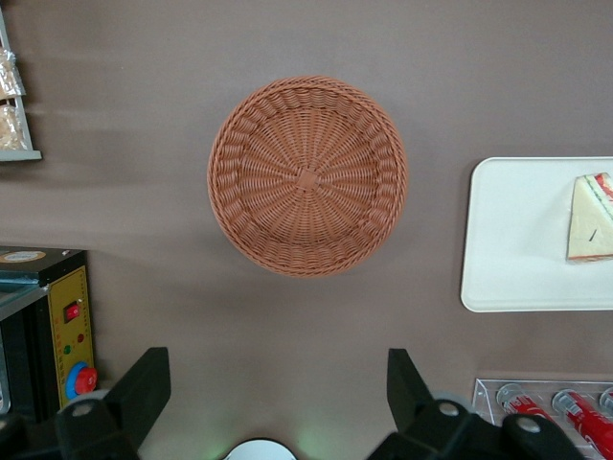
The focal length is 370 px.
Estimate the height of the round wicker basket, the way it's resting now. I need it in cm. 5.9
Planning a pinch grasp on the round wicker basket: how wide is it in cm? 29.3
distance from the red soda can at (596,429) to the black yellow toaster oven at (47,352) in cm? 85.0
